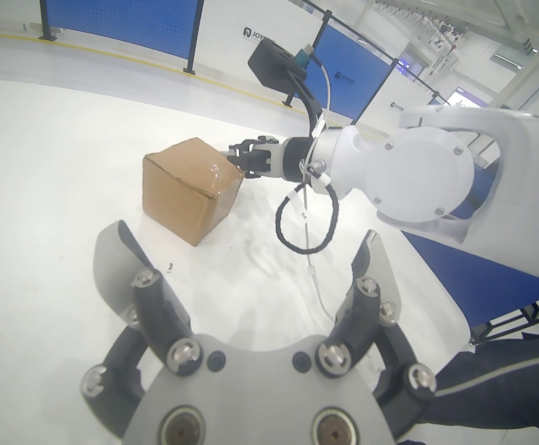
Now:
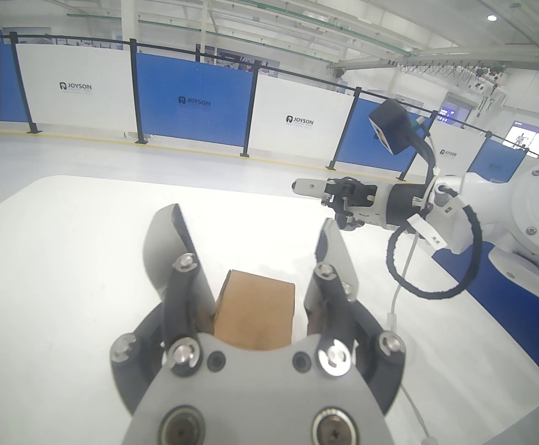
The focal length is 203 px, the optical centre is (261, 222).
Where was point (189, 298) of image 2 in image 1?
on the gripper
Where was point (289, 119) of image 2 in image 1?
[246, 33]
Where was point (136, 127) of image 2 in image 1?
[41, 17]
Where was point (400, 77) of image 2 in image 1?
[369, 14]
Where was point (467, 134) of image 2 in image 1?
[417, 90]
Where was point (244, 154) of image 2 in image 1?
[188, 70]
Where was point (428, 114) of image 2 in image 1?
[390, 61]
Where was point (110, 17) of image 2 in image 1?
out of view
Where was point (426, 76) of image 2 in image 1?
[393, 19]
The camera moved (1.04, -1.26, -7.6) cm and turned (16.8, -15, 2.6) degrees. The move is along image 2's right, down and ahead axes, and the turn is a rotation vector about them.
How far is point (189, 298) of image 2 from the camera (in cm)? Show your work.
Match in image 1: it moves with the camera, so can't triangulate
Estimated depth ≈ 7.8 cm
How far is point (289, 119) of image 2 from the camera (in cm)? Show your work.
Match in image 1: (246, 33)
Lens distortion: too large to triangulate
Estimated depth ≈ 286.1 cm
